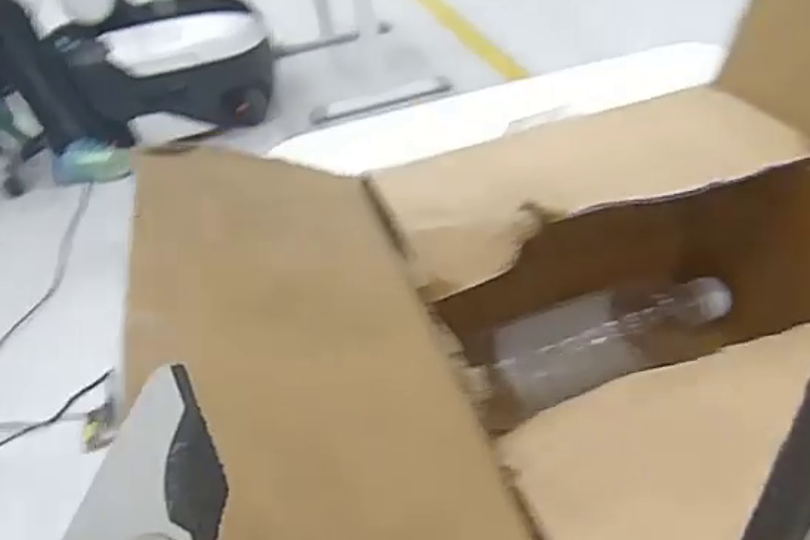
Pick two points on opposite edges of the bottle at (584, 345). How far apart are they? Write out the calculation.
Actual size ≈ 17.5 cm
Edges: (489, 383), (728, 290)
Size in pixels = √((728 - 489)² + (383 - 290)²) = 256 px
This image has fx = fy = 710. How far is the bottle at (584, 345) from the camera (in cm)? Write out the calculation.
Distance from the camera = focal length × actual size / size in pixels = 710 × 17.5 / 256 = 48.5 cm
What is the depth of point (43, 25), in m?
2.069
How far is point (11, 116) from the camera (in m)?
2.006
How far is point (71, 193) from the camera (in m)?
2.046
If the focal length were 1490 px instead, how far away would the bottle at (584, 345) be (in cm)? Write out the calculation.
Distance from the camera = focal length × actual size / size in pixels = 1490 × 17.5 / 256 = 101.9 cm
